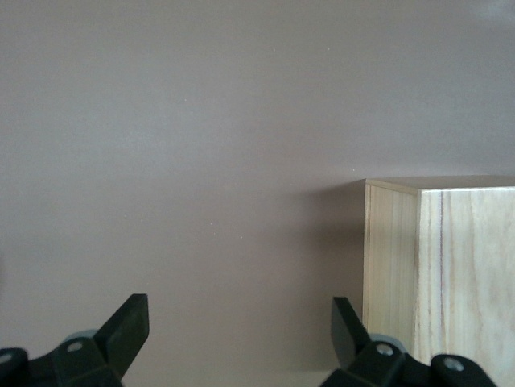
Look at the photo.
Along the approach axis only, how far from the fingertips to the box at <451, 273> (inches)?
I'd say 10.1in.
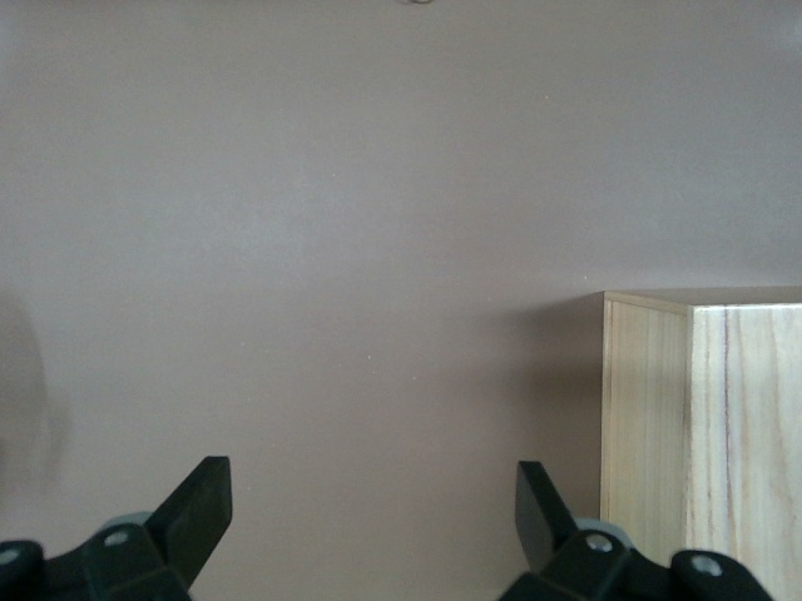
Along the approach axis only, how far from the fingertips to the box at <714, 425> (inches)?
I'd say 10.2in.
